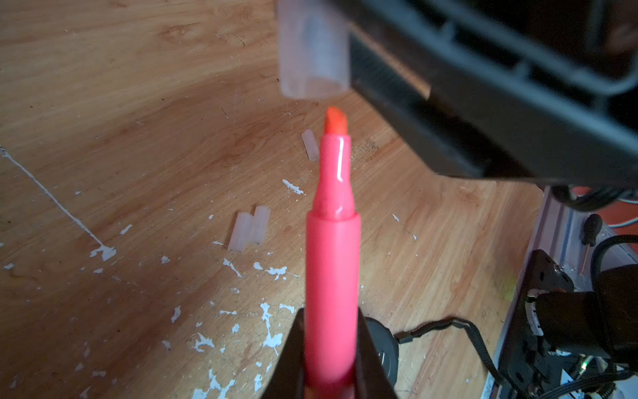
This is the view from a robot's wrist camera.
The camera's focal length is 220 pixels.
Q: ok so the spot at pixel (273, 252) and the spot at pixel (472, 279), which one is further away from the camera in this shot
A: the spot at pixel (472, 279)
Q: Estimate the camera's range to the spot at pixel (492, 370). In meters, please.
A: Somewhere near 0.247m.
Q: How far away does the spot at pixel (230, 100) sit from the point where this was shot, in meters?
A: Roughly 0.288m.
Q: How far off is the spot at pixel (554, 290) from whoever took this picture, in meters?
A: Approximately 0.322m.
